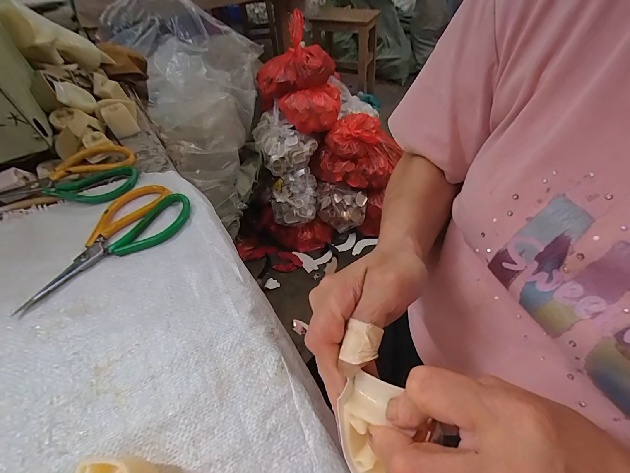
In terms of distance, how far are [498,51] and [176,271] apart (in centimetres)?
33.6

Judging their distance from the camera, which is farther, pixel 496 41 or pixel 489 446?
pixel 496 41

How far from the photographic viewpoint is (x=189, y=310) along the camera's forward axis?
0.943 feet

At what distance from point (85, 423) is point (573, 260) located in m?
0.357

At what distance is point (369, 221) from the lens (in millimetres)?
1205

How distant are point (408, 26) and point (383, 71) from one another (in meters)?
0.492

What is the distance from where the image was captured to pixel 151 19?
0.807m

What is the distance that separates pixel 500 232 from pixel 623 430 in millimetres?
127

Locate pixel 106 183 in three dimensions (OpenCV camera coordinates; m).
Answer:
(-0.286, -0.072, 0.409)

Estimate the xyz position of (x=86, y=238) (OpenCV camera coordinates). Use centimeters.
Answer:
(-27.0, 0.3, 35.2)

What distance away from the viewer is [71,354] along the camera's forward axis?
0.879ft

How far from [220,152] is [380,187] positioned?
1.936 feet

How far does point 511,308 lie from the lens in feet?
0.722

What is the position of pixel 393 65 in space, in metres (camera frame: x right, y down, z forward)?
(0.609, -1.321, 2.301)

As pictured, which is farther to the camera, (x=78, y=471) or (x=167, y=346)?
(x=167, y=346)

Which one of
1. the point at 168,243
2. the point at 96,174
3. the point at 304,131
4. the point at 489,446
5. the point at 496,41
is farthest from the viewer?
the point at 304,131

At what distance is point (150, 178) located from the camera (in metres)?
0.407

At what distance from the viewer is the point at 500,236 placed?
203 mm

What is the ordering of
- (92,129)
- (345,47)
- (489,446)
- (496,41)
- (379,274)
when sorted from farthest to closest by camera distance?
(345,47) → (92,129) → (496,41) → (379,274) → (489,446)

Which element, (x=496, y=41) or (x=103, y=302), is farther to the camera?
(x=103, y=302)

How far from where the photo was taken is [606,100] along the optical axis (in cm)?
15.9

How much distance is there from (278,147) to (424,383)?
3.299ft

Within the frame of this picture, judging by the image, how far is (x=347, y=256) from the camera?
119.3cm
